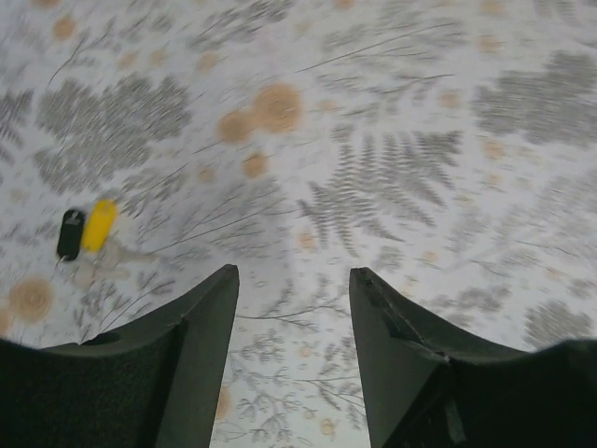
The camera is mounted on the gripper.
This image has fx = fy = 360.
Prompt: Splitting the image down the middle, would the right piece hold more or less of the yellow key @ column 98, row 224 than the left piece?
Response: Less.

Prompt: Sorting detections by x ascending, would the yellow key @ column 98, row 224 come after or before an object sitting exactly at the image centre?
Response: Before.

